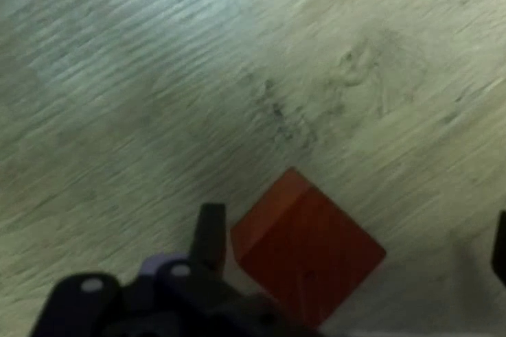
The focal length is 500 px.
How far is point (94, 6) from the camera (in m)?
0.19
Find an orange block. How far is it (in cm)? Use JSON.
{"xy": [305, 250], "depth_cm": 17.1}
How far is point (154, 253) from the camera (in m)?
0.20
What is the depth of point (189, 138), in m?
0.20
